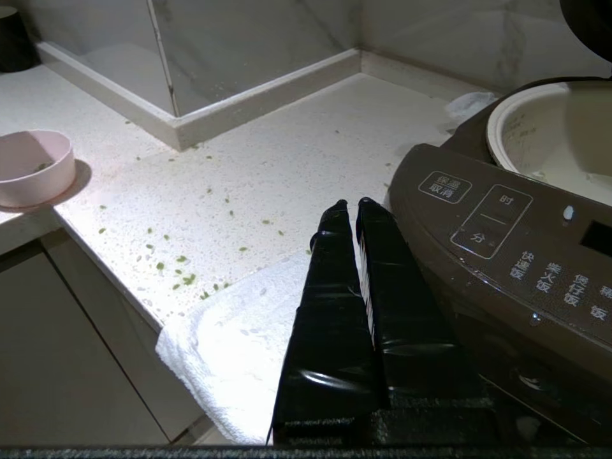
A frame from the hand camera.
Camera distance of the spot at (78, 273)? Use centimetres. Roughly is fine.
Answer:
60
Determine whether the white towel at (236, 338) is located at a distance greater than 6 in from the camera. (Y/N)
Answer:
Y
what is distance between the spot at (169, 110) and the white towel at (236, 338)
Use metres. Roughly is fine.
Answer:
0.37
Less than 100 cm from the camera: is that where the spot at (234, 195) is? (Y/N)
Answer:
Y
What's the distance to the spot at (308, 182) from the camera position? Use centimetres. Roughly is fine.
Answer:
53
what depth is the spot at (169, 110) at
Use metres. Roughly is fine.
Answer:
0.58
